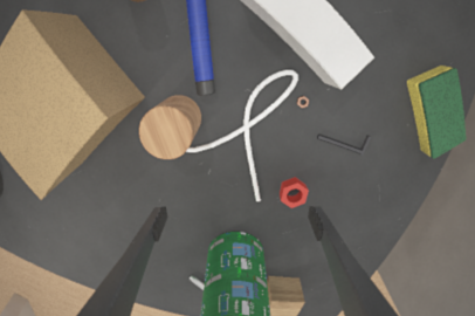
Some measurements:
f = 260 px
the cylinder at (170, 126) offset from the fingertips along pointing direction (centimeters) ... 5.2
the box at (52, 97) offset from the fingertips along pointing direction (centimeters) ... 2.3
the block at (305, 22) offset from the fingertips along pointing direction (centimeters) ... 5.9
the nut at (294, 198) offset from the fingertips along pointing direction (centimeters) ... 10.1
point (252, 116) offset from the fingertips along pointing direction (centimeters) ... 10.5
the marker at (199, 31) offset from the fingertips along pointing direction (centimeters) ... 8.7
